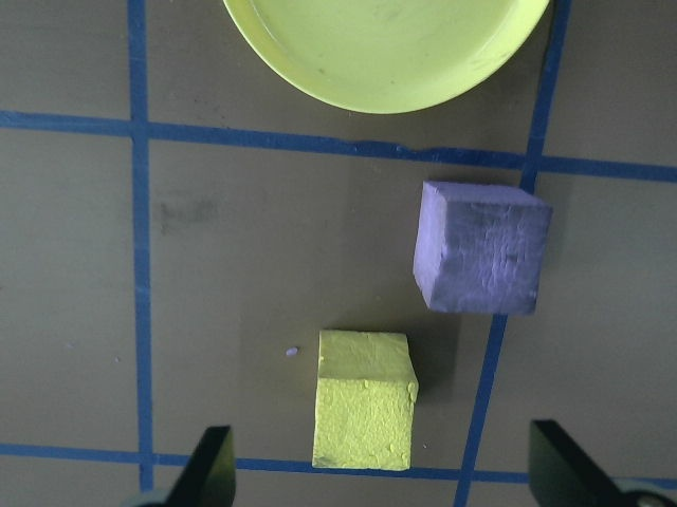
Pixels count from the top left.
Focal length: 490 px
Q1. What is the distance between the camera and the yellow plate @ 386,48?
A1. 27.9 centimetres

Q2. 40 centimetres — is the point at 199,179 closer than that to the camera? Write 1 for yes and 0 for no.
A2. 1

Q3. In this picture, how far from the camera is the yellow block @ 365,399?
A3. 28.0 centimetres

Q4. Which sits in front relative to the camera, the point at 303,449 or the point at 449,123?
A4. the point at 449,123

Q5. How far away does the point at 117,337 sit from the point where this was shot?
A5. 33.1 centimetres

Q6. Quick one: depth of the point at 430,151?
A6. 29.9 centimetres

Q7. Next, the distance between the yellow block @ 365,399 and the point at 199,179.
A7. 16.6 centimetres

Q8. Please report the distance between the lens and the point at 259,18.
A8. 26.9 centimetres

